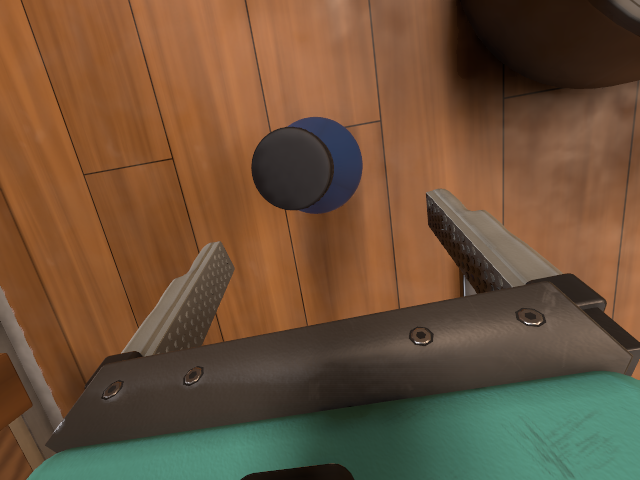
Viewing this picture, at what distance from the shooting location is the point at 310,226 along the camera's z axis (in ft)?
1.093

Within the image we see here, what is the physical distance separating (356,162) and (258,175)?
7.9 cm

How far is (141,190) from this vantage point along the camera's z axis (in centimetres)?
34.2

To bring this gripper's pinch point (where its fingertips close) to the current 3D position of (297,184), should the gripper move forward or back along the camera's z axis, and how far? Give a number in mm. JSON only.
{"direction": "back", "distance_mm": 50}

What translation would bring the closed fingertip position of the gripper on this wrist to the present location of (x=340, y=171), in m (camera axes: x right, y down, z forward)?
(0.009, -0.033, -0.003)

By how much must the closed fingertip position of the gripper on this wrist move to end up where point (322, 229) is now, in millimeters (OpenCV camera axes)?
(1, -9, 180)

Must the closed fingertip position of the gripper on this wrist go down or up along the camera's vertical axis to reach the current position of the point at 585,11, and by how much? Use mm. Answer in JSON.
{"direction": "up", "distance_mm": 134}

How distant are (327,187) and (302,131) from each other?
0.069ft

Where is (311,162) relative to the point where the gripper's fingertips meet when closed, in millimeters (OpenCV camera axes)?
(-5, -24, -52)

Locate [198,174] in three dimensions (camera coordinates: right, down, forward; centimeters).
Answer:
(-14.3, -7.7, 33.0)

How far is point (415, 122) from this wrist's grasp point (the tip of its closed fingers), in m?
0.209

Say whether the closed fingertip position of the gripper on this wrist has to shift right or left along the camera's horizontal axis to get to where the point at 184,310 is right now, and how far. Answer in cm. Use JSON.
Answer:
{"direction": "left", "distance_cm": 5.5}

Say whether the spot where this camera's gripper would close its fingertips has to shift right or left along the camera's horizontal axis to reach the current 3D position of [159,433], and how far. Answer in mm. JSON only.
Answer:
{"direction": "left", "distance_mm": 33}

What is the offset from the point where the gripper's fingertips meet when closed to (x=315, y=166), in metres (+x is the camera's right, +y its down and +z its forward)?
(-0.003, -0.022, -0.052)

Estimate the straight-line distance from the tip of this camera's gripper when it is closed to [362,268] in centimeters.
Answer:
19.8

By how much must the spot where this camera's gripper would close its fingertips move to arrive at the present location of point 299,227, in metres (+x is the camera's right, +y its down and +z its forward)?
(-0.026, -0.011, 0.182)

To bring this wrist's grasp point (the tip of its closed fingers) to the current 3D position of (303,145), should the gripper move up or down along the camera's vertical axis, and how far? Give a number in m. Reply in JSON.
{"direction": "up", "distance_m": 0.030}

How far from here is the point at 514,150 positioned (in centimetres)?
29.1

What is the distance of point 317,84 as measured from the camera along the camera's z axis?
0.293m
